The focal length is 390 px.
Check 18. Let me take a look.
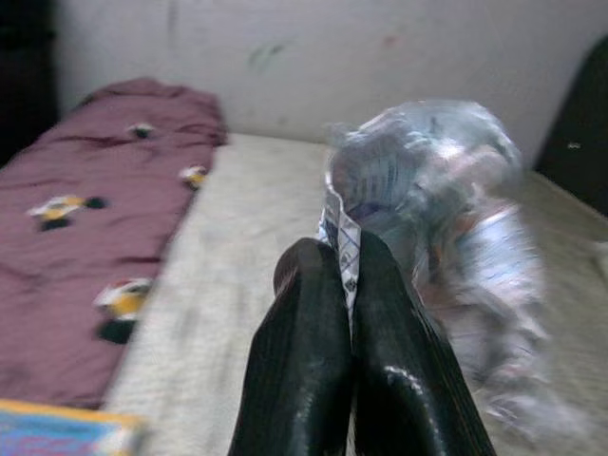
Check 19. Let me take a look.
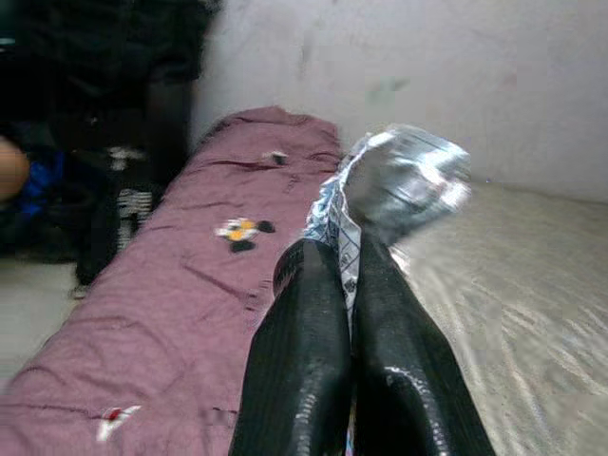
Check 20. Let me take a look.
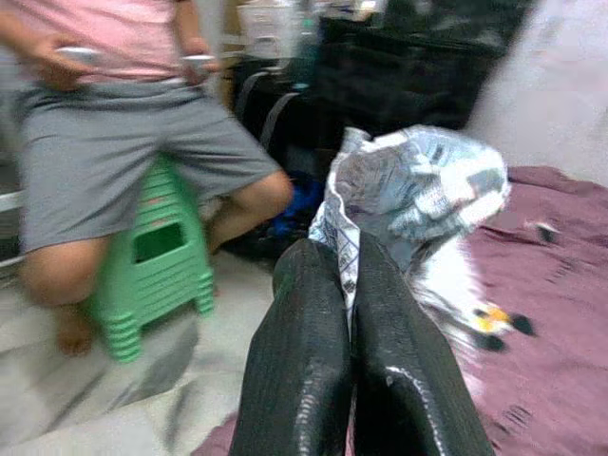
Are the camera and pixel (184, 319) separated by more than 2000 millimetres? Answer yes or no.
no
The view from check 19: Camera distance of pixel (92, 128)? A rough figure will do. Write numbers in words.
one thousand seventy-five millimetres
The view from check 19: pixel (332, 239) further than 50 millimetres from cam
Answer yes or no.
yes
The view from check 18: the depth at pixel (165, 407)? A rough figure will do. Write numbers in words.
four hundred sixty-seven millimetres
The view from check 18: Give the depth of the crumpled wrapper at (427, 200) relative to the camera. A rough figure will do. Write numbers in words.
one hundred twenty-one millimetres
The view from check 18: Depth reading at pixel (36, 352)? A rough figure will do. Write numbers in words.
four hundred seventy-nine millimetres
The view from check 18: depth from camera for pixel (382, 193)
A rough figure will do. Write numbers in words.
one hundred twenty millimetres
